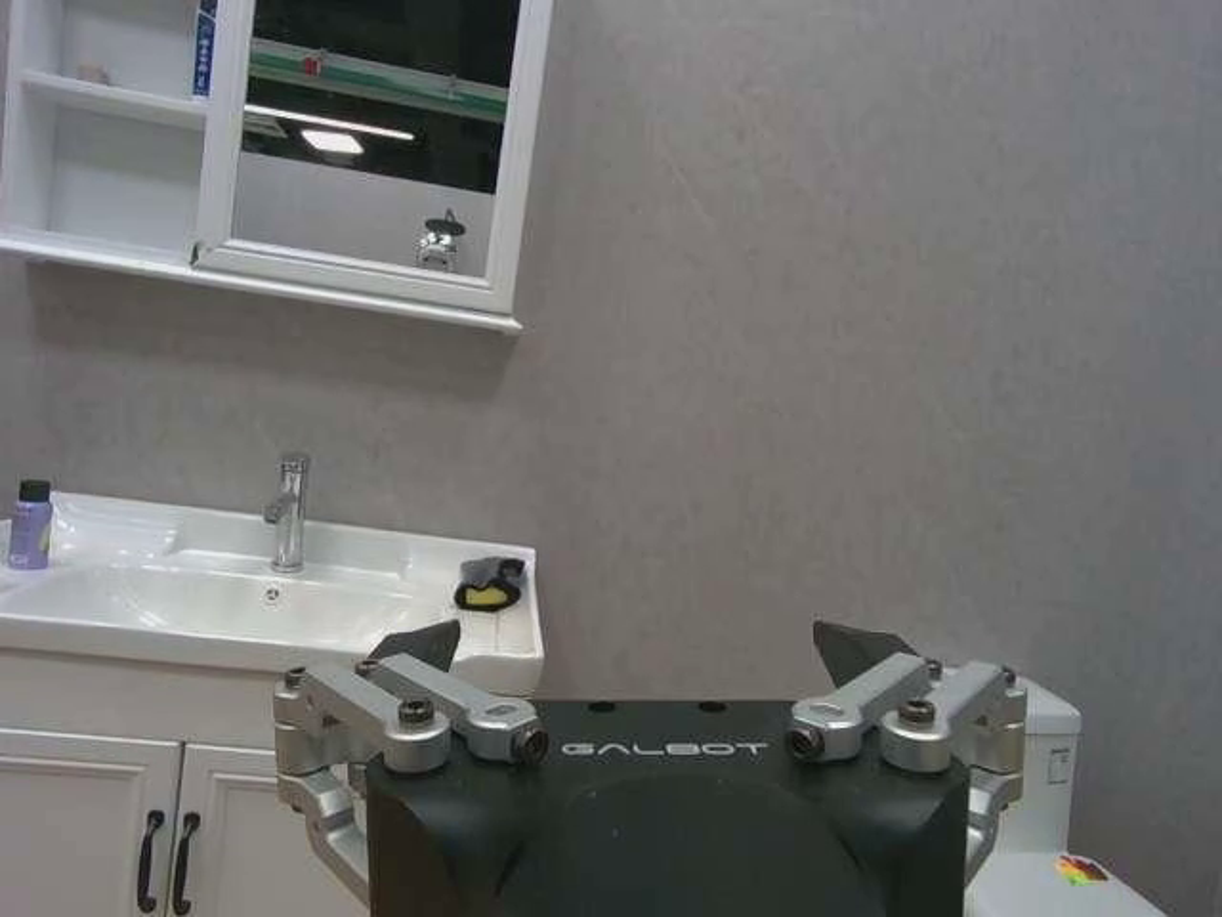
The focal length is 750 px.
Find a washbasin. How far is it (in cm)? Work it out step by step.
Position in the image: (155, 583)
Endpoints: (39, 571), (537, 619)
Apparent size = √((537 − 39)² + (619 − 571)²) = 500 px
Physical size ≈ 68.6 cm
Distance from the camera = focal length × physical size / apparent size = 750 × 68.6 / 500 = 102.9 cm
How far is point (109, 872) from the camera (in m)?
0.84
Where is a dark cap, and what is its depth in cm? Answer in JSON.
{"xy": [35, 491], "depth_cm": 99.9}
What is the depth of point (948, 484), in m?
1.39
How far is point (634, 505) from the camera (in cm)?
132.7
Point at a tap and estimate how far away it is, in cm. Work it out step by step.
Position in the image: (287, 511)
Endpoints: (281, 572), (288, 454)
Apparent size = √((288 − 281)² + (572 − 454)²) = 118 px
Physical size ≈ 19.4 cm
Distance from the camera = focal length × physical size / apparent size = 750 × 19.4 / 118 = 123.3 cm
